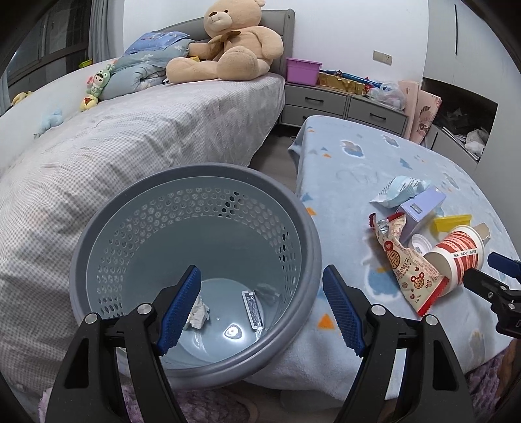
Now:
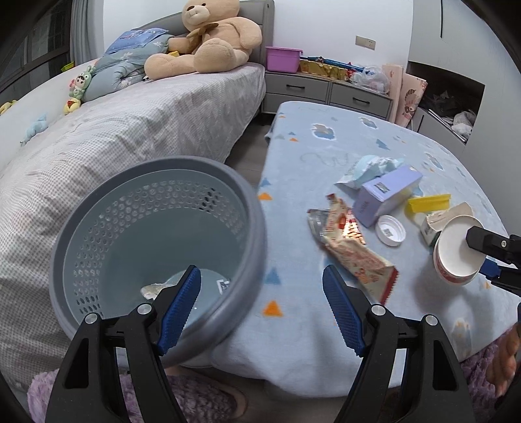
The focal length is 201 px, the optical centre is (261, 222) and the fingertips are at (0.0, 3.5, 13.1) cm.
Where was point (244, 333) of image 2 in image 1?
[300, 347]
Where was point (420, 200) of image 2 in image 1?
[443, 220]
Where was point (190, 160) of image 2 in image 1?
[230, 168]
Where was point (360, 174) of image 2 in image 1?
[396, 195]
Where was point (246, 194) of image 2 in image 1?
[297, 207]
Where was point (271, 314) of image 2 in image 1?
[325, 327]
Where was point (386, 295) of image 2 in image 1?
[426, 308]
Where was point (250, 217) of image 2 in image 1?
[306, 232]
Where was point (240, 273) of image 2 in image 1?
[304, 288]
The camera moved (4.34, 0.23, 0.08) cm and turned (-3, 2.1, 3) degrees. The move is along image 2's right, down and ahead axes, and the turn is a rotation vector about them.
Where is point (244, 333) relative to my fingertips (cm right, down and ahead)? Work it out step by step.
Match in image 1: (300, 347)
Lens distortion: too large to triangulate
Depth ~ 13.8 cm
Right of the camera ~ -1.3 cm
Down from the camera ~ 8.7 cm
Offset = (right, down, depth) - fingertips = (-1.3, 8.7, 13.8) - (0.0, 3.5, 13.1) = (-1.3, 5.2, 0.7) cm
Would closing now pinch that exact spot? no
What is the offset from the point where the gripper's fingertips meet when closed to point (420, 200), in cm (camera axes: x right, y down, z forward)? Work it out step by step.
Match in image 1: (443, 220)
Lens distortion: too large to triangulate
Depth ~ 19.9 cm
Right of the camera ~ 20.7 cm
Down from the camera ~ -2.8 cm
Offset = (right, down, depth) - fingertips = (20.7, -2.8, 19.9) - (0.0, 3.5, 13.1) = (20.7, -6.3, 6.8) cm
Would closing now pinch that exact spot? no
